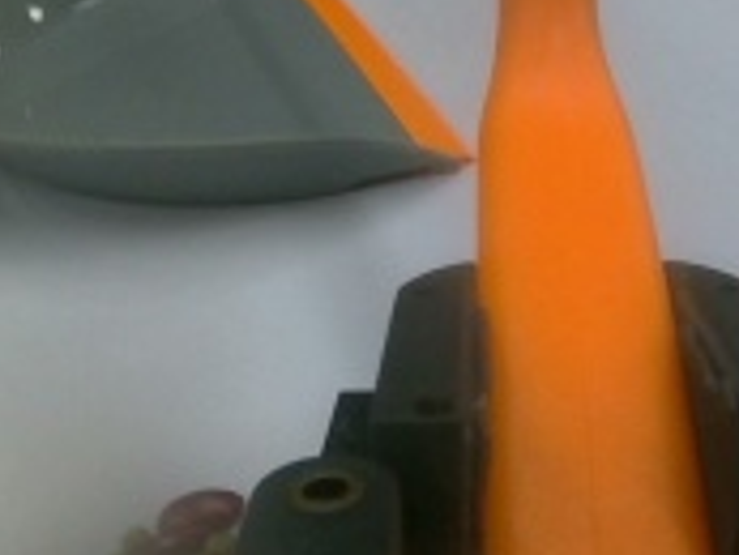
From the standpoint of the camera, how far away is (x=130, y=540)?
0.606ft

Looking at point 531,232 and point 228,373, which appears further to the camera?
point 228,373

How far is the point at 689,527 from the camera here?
0.077 m

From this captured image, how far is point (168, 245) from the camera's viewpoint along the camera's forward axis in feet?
0.833

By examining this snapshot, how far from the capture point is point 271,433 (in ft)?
0.664

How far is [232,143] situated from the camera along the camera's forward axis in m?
0.243

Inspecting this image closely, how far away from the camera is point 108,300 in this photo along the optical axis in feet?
0.787

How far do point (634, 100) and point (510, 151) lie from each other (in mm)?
202

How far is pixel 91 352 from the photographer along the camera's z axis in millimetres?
227

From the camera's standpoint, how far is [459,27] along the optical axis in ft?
1.094

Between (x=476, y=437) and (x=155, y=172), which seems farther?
(x=155, y=172)

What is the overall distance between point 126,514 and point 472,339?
12.4 centimetres

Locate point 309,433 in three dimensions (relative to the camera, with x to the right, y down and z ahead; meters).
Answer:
(-0.012, 0.033, 0.201)

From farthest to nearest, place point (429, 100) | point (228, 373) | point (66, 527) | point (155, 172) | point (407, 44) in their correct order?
point (407, 44)
point (429, 100)
point (155, 172)
point (228, 373)
point (66, 527)

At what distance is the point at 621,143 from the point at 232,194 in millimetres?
169

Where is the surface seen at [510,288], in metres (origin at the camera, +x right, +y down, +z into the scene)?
(0.014, 0.001, 0.092)

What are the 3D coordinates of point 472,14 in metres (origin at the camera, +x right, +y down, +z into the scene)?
(0.038, -0.097, 0.340)

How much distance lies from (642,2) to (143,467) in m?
0.249

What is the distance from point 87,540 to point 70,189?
11.4cm

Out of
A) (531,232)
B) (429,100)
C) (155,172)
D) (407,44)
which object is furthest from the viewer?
(407,44)

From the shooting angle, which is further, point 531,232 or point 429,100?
point 429,100

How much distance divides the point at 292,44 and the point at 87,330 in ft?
0.434

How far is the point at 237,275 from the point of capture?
9.51 inches
